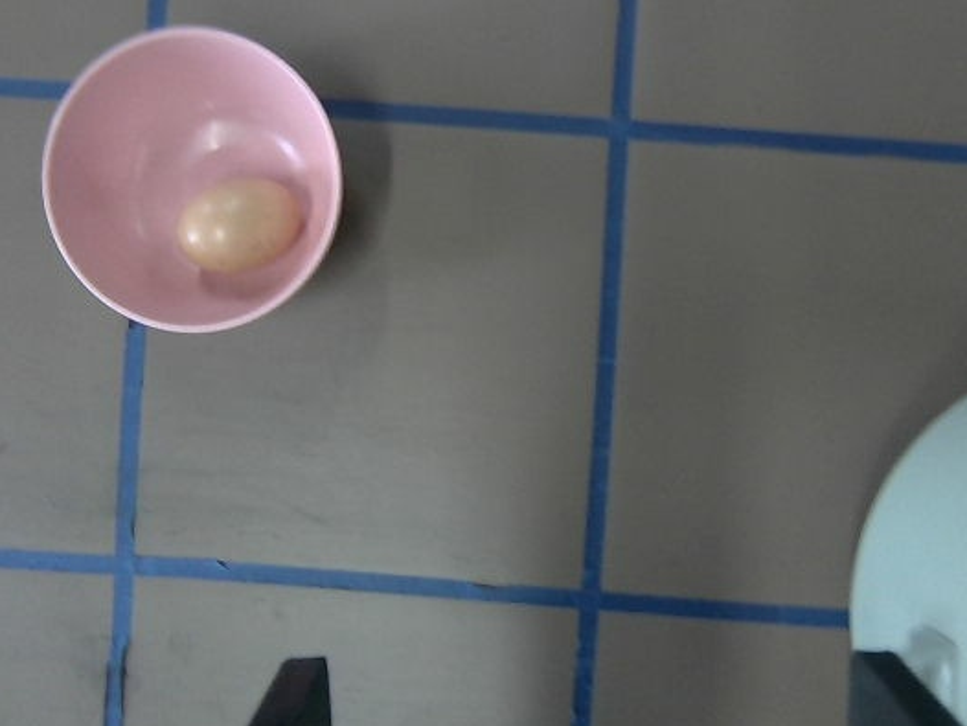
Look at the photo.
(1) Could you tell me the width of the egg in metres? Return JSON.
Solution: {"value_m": 0.058}
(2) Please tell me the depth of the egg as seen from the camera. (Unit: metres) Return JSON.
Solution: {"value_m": 0.405}
